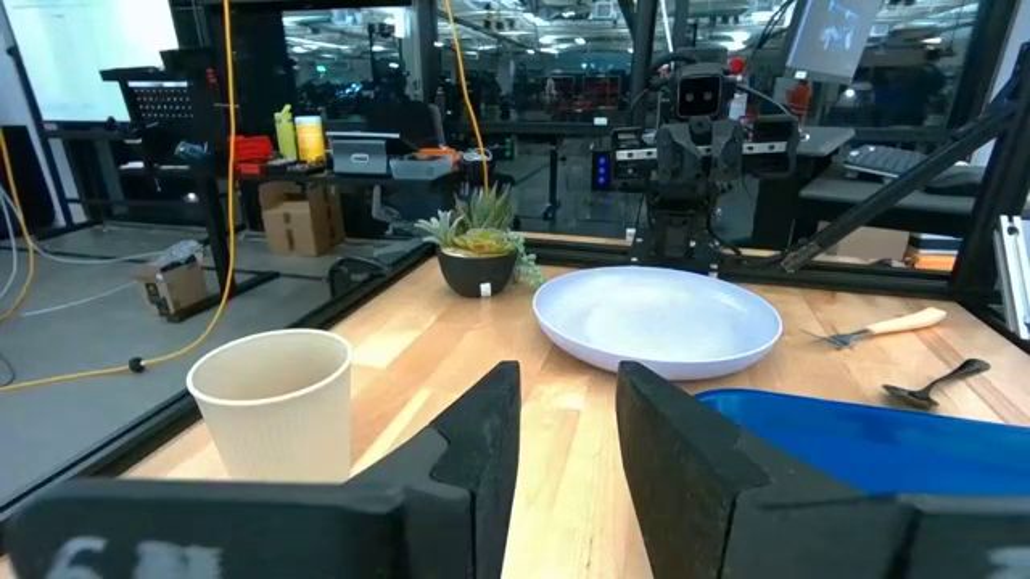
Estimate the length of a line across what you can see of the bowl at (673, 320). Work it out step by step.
Real span ≈ 24.6 cm
Edge pixels: (532, 305), (778, 339)
Apparent span = sqrt((778 - 532)^2 + (339 - 305)^2) = 248 px
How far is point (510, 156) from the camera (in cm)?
364.0
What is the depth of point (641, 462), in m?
0.088
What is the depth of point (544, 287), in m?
0.606
